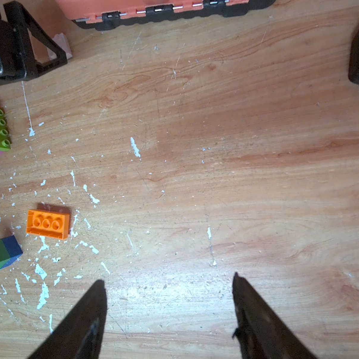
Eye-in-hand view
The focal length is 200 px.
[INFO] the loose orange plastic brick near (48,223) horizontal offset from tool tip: Left 18 centimeters.
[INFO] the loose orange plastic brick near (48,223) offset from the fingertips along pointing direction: 17 centimeters.
